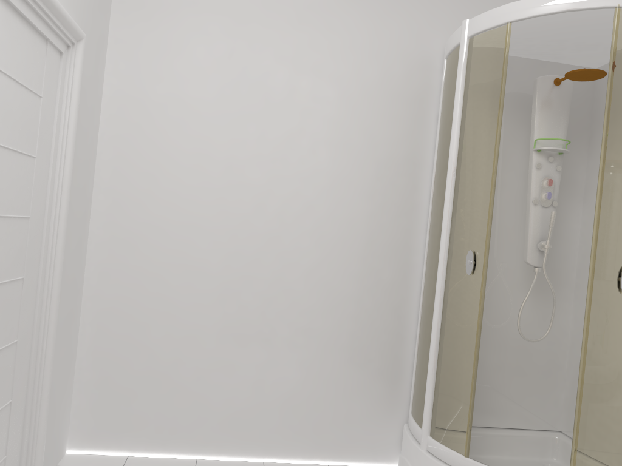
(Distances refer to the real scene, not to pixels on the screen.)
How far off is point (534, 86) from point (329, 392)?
6.15 feet

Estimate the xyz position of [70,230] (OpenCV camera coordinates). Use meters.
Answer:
(-1.04, -0.01, 2.34)

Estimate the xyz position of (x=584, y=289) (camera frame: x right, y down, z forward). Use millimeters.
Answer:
(1443, 299, 2840)

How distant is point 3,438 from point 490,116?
2225 millimetres

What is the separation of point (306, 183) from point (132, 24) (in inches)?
45.3

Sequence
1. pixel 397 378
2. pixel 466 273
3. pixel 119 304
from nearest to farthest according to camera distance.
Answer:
pixel 466 273
pixel 119 304
pixel 397 378

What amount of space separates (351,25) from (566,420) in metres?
2.38

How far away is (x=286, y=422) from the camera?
2.76 meters

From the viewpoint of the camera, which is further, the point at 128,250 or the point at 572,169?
the point at 572,169

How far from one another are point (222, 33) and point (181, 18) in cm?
21

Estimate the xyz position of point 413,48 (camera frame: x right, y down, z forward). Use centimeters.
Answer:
(54, -97, 282)

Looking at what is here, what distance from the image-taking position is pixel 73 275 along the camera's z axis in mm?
2446

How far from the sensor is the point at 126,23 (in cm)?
263

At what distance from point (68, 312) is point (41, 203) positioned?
2.19ft

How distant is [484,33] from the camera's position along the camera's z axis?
237 centimetres

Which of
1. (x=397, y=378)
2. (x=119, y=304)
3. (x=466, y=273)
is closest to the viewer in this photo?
(x=466, y=273)

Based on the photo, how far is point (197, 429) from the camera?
2.70 meters

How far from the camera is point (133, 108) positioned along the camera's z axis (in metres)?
2.64

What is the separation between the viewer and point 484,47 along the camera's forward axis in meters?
2.36

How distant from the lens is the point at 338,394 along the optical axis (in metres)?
2.79

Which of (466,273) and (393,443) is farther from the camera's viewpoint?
(393,443)

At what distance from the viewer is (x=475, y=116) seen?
2.37m

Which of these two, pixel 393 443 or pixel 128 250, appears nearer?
pixel 128 250
